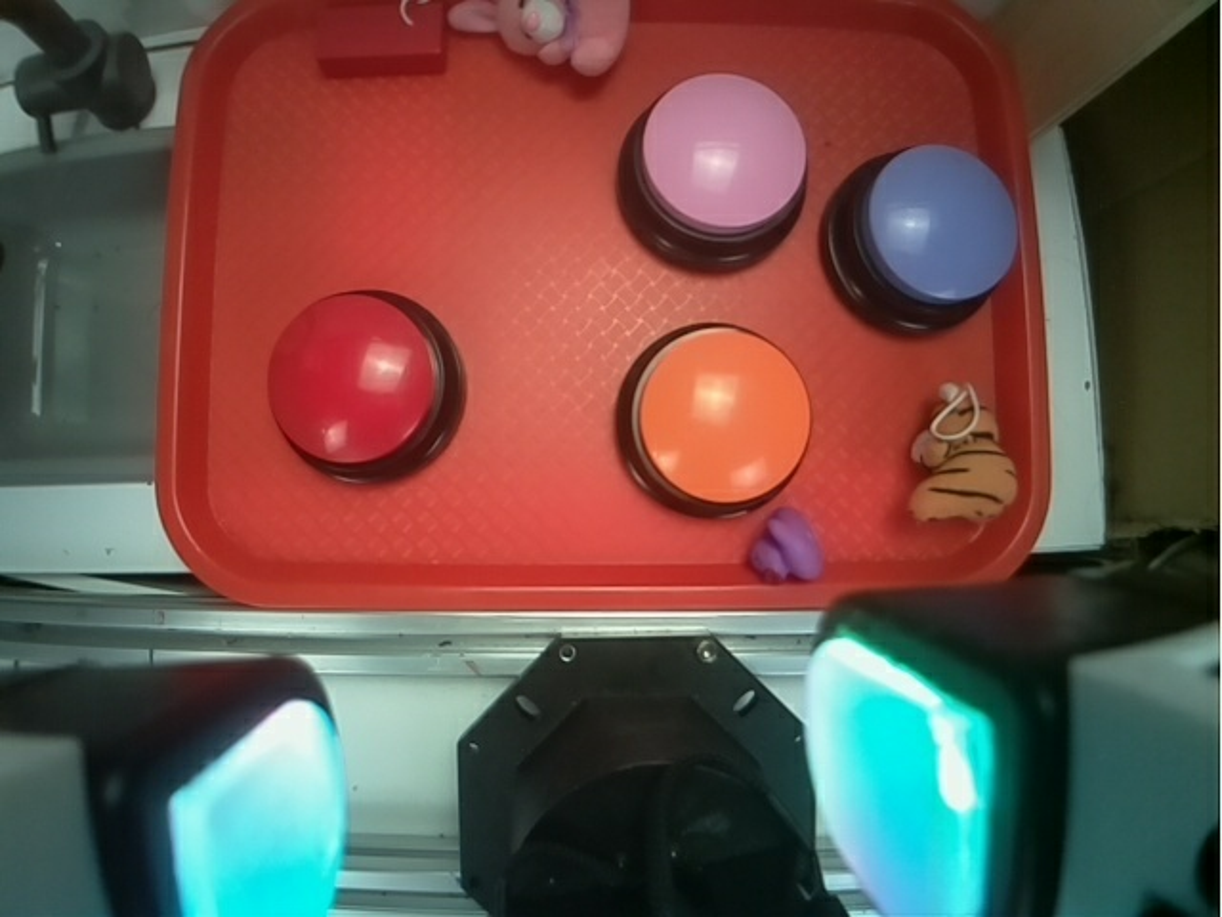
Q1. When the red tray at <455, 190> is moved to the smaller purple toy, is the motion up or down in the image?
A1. down

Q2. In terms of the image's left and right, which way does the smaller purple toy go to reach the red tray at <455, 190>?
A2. left

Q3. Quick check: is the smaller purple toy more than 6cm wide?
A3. no

